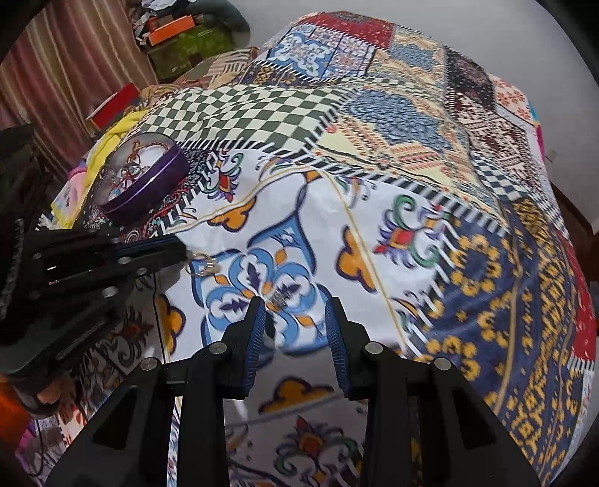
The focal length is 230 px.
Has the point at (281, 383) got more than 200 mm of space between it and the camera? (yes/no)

no

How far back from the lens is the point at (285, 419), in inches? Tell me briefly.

The point at (285, 419) has a depth from the camera of 4.1 in.

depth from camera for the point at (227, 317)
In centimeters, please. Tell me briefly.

The distance between the lens and the point at (227, 317) is 13.5 cm.

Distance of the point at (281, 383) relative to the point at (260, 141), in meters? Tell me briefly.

The point at (260, 141) and the point at (281, 383) are 0.171 m apart.

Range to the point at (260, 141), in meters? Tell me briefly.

The camera sees the point at (260, 141) at a depth of 0.169 m.

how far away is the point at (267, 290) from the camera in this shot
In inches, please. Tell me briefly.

The camera sees the point at (267, 290) at a depth of 5.7 in.

